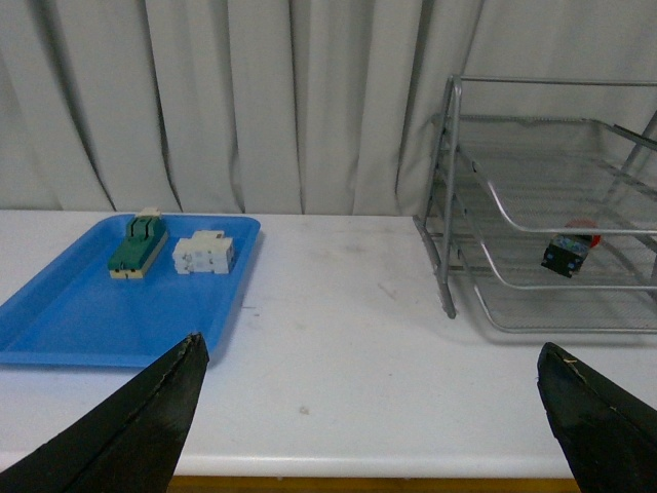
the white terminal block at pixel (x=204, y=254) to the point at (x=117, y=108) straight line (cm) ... 29
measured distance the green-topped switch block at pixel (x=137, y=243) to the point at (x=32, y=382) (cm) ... 23
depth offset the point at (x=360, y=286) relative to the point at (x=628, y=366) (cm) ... 12
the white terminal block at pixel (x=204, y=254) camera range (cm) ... 58
